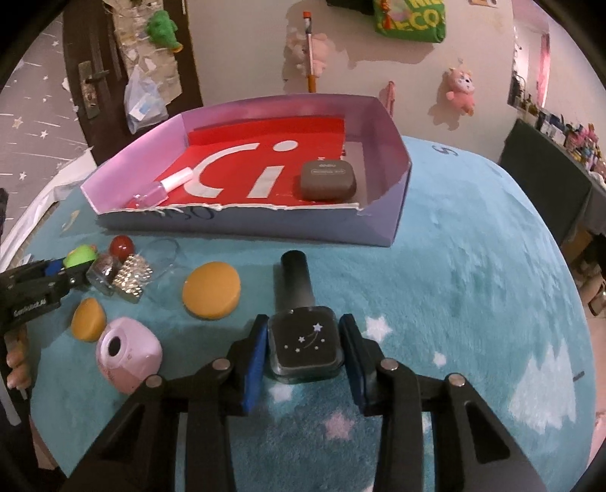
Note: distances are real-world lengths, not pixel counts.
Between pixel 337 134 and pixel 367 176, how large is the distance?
0.348 ft

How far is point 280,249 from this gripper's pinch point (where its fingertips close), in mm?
61

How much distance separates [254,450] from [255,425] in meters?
0.014

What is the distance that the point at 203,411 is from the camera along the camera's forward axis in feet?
0.178

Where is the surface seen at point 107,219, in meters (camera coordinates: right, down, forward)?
(-0.205, -0.045, 0.175)

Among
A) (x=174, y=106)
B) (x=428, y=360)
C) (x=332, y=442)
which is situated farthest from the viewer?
(x=174, y=106)

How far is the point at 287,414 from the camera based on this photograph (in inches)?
3.80

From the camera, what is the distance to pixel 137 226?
0.606 ft

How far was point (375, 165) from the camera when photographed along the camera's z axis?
23.6 centimetres

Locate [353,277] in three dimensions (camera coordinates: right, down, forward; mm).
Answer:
(33, 9, 147)

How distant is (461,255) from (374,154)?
166 mm

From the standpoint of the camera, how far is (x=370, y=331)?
0.122m

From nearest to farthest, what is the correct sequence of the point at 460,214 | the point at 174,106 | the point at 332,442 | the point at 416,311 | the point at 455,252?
the point at 332,442
the point at 416,311
the point at 455,252
the point at 460,214
the point at 174,106

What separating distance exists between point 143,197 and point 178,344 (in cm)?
17.0

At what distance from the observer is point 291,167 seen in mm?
241

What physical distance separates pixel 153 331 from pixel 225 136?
30.3 centimetres

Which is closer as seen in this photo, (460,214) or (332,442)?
(332,442)

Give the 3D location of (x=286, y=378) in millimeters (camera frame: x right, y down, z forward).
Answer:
(-8, 54, 99)

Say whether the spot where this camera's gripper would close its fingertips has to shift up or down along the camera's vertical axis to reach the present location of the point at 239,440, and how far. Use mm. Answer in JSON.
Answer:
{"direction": "down", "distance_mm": 52}

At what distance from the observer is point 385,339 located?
0.388ft

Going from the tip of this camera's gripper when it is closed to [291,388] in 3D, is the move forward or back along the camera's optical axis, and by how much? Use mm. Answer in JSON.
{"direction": "back", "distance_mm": 23}

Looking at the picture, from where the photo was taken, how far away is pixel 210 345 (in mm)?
122

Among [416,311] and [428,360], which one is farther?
[416,311]

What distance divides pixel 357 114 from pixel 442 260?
0.771 ft

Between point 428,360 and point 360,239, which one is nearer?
point 428,360

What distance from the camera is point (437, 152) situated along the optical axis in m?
0.272

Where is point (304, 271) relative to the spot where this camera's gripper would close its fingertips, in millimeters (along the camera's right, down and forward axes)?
(-1, -31, 5)
